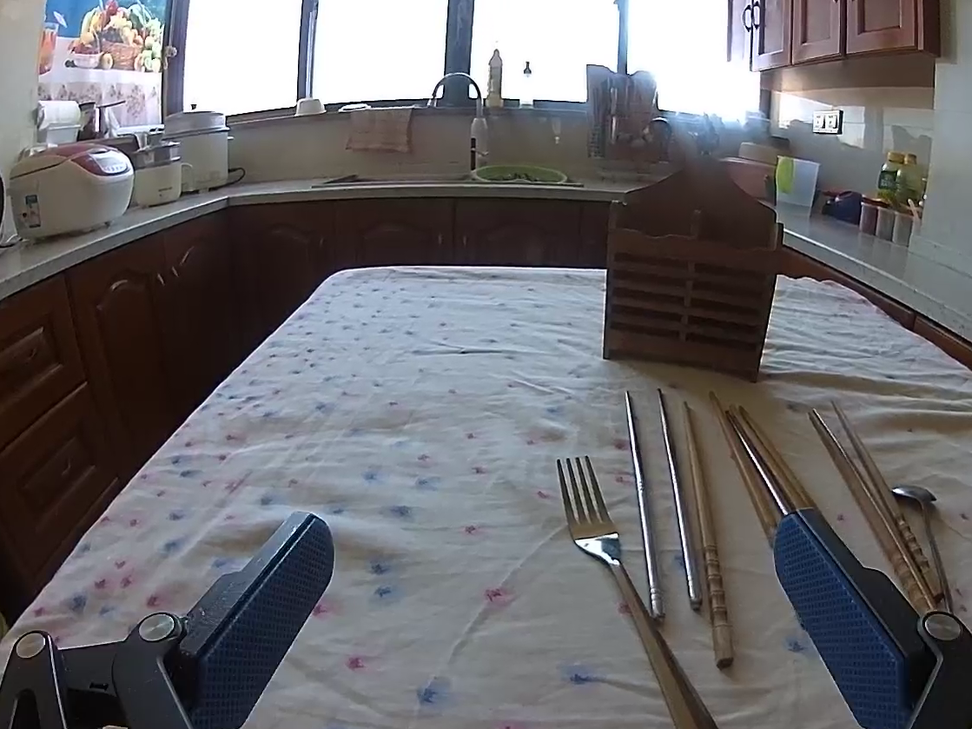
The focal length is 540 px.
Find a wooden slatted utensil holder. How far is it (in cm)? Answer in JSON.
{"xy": [694, 261], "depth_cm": 42.8}
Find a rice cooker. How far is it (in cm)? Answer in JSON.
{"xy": [201, 132], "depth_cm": 148.0}
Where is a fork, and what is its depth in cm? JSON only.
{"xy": [587, 517], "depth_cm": 27.5}
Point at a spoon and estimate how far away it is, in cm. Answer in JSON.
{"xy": [911, 493], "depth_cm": 27.8}
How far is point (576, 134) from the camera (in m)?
1.867
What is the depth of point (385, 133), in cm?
181.0
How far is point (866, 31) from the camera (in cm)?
96.6
